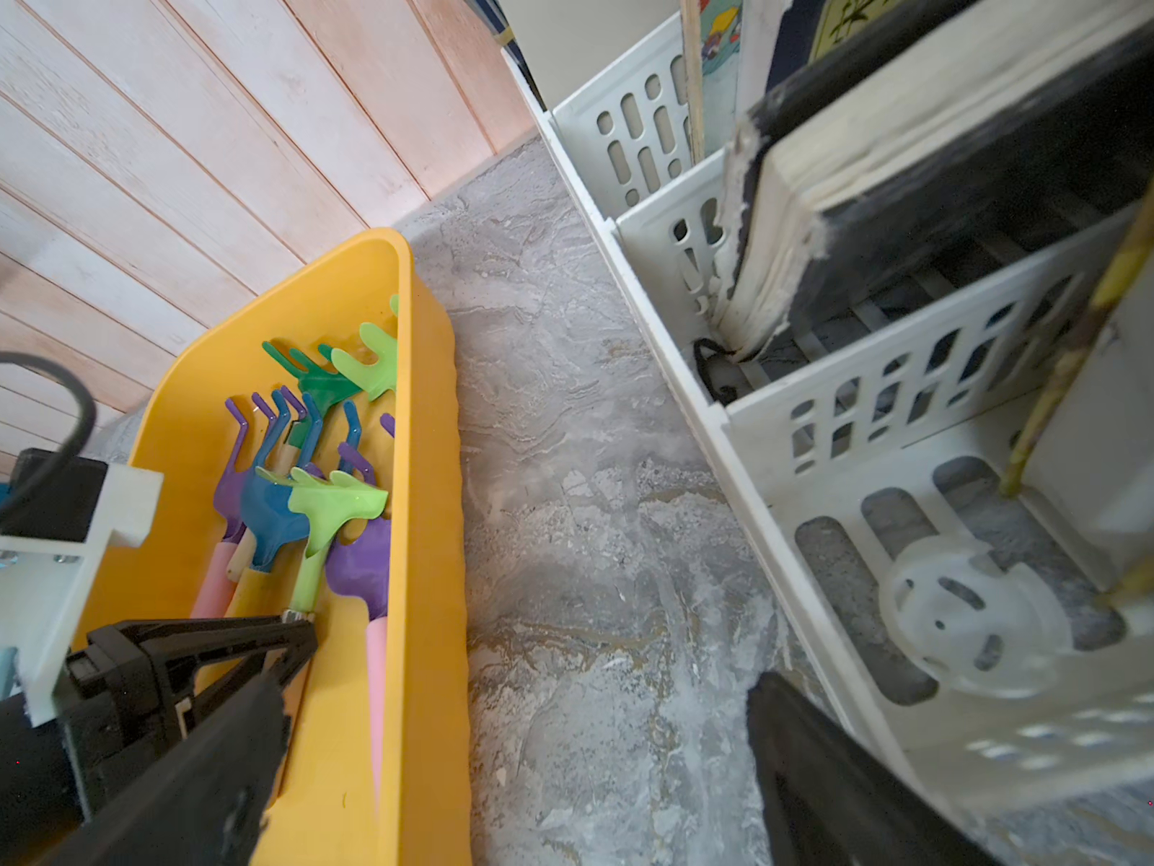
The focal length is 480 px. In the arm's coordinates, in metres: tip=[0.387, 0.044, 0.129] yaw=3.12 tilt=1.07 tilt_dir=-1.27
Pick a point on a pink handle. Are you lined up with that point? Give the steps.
Pink handle: at (218, 587)
Where the gripper would land if lowered vertically: (678, 715)
Gap right in the picture: about -0.263 m
Gap up in the picture: about 0.065 m
Picture right, in the arm's axes = (cos(yaw), sin(yaw)) = (cos(3.12), sin(3.12)) = (-1.000, 0.022)
Picture up, in the arm's axes = (-sin(yaw), cos(yaw)) = (-0.022, -1.000)
Move = gap right * picture right + gap up * picture up = -0.263 * (-1.000, 0.022) + 0.065 * (-0.022, -1.000) = (0.262, -0.071) m
Target = tip + move = (0.387, 0.044) + (0.262, -0.071) = (0.649, -0.027) m
Distance to move = sqrt(0.262^2 + (-0.071)^2) = 0.271 m
Lined up (within 0.02 m)? 0.271 >= 0.02, so no
